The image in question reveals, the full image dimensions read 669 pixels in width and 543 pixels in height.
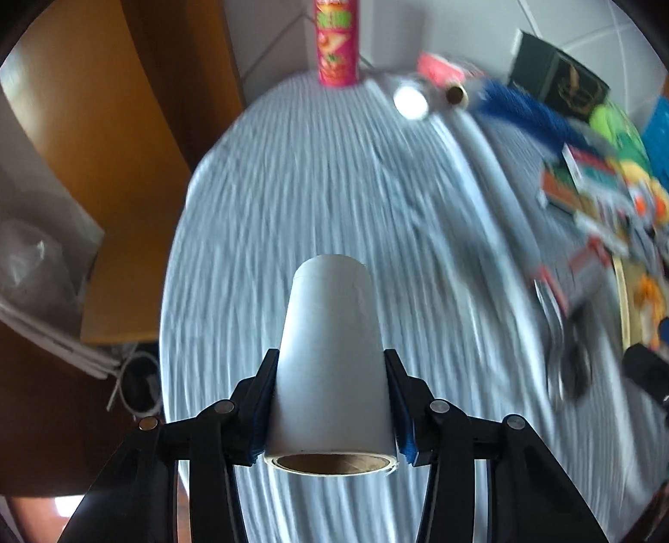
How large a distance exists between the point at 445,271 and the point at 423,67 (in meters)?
0.421

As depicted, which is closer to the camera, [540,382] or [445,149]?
[540,382]

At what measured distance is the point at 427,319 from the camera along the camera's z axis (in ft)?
0.547

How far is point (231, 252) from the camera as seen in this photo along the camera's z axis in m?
0.196

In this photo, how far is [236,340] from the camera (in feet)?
0.535

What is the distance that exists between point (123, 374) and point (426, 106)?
1.099 m

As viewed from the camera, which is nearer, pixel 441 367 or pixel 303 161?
pixel 441 367

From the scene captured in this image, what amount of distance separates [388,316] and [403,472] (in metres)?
0.102

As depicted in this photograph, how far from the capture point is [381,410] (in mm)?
79

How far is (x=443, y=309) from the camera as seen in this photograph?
17.0cm

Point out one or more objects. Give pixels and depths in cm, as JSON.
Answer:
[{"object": "white paper roll", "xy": [329, 358], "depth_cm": 8.7}]

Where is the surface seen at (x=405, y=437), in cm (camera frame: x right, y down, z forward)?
(2.2, 5.1, 6.9)

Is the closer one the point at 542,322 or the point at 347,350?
the point at 347,350

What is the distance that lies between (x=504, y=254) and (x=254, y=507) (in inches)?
10.15

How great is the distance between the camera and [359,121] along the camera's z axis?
11.04 inches

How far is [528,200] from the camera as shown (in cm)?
21.9

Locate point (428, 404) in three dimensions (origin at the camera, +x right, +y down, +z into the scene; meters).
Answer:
(0.030, 0.042, 0.073)

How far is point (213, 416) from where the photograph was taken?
66 millimetres
